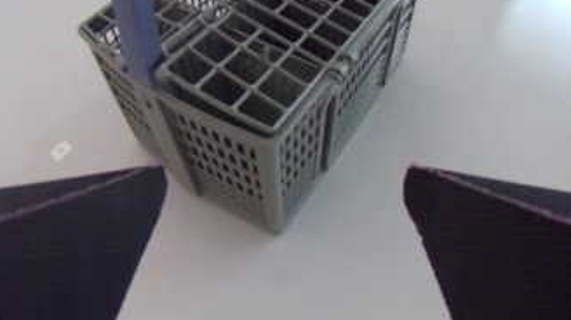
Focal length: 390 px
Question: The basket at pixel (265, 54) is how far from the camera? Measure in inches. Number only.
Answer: 7.2

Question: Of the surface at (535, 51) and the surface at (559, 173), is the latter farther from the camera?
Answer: No

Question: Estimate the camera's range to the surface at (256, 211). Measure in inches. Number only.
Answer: 9.4

